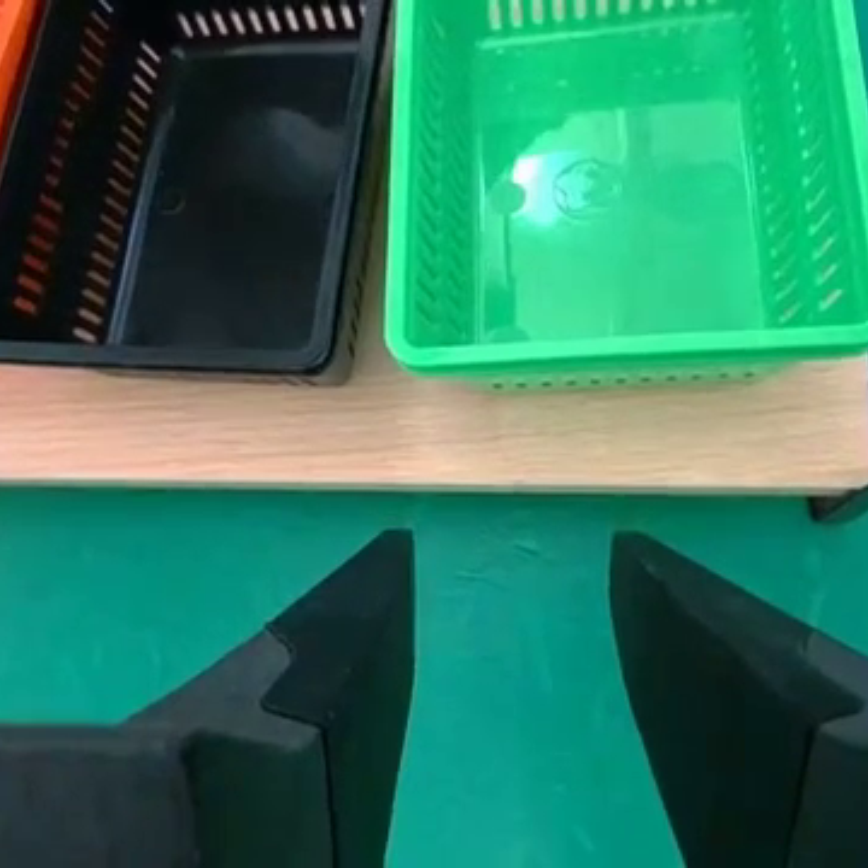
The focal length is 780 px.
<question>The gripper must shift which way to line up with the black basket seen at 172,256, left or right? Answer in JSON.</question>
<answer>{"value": "left"}</answer>
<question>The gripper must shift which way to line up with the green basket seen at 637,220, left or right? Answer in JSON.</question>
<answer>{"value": "right"}</answer>
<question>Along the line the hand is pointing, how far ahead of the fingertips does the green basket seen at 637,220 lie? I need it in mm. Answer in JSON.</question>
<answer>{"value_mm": 156}</answer>
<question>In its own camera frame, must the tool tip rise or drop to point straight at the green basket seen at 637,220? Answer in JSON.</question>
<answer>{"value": "up"}</answer>
